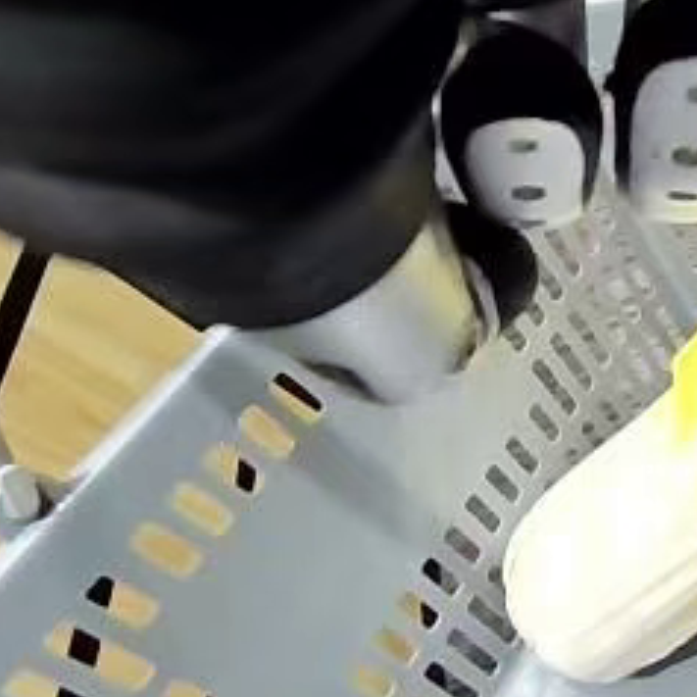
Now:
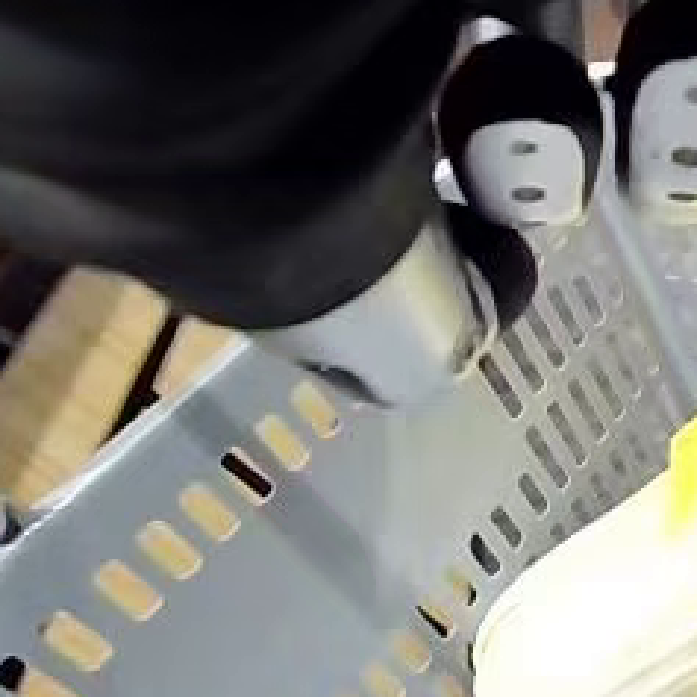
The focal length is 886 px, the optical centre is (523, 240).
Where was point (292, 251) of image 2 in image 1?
on the gripper
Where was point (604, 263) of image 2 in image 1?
out of view
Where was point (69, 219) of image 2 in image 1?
on the gripper
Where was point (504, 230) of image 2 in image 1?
on the gripper
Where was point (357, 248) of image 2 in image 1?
on the gripper
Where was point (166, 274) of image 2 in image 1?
on the gripper
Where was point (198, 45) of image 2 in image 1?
on the gripper
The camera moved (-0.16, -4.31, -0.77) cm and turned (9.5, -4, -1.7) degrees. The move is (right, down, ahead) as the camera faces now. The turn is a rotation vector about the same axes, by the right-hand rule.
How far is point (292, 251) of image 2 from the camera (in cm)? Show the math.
Same point in image 1: it moves with the camera, so can't triangulate
Estimated depth ≈ 7.3 cm
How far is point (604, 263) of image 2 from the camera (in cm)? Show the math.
Same point in image 1: out of view, so can't triangulate
Estimated depth ≈ 36.0 cm
